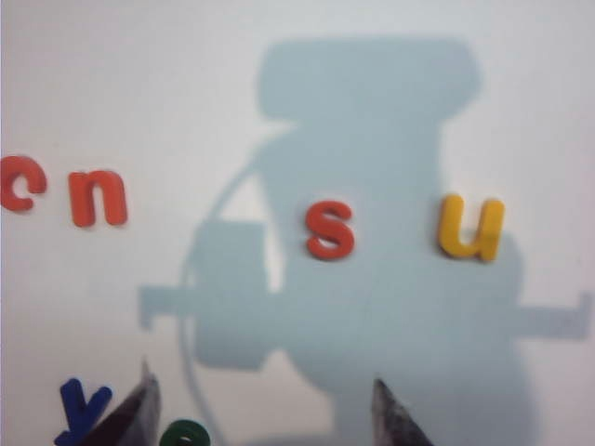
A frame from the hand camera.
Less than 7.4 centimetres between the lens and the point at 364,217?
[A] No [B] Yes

[A] No

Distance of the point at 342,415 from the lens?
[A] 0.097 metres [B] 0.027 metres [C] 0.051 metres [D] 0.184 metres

[D] 0.184 metres

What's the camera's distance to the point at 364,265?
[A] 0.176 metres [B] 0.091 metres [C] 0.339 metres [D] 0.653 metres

[A] 0.176 metres

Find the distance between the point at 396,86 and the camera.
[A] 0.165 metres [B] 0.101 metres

[A] 0.165 metres

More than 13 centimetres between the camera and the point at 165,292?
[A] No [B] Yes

[B] Yes

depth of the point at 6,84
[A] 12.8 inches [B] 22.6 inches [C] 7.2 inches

[C] 7.2 inches

